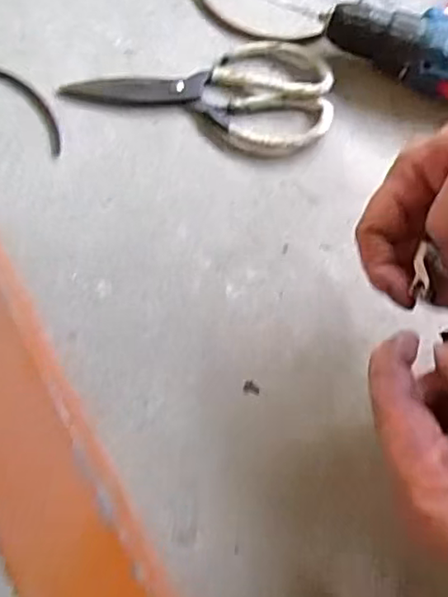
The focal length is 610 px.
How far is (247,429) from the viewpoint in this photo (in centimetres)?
38.9

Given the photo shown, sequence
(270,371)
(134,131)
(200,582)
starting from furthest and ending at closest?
1. (134,131)
2. (270,371)
3. (200,582)

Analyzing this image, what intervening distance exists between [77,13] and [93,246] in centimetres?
21.1

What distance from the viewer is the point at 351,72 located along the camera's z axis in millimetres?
483

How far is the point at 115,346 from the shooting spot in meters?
0.397

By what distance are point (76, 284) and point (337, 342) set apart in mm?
177

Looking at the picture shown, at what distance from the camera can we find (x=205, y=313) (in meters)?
0.411

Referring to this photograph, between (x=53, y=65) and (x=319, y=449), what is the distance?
1.134 ft

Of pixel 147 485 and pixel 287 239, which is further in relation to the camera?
pixel 287 239

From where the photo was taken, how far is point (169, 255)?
1.384ft

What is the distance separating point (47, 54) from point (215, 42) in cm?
13.4

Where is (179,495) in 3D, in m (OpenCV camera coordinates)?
(-0.026, 0.116, 0.374)

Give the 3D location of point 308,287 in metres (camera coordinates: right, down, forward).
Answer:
(0.057, -0.008, 0.416)

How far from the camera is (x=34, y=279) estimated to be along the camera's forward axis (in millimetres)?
401

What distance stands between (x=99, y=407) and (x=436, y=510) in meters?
0.212

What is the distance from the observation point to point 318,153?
0.447 metres

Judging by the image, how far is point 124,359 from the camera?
15.57 inches

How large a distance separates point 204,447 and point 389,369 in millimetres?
151

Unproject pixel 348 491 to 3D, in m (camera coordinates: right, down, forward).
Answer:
(0.075, 0.115, 0.379)

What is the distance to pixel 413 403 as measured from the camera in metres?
0.264

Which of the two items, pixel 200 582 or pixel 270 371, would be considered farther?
pixel 270 371

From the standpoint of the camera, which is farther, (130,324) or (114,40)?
(114,40)

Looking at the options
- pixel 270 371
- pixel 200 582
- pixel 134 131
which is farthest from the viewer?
pixel 134 131
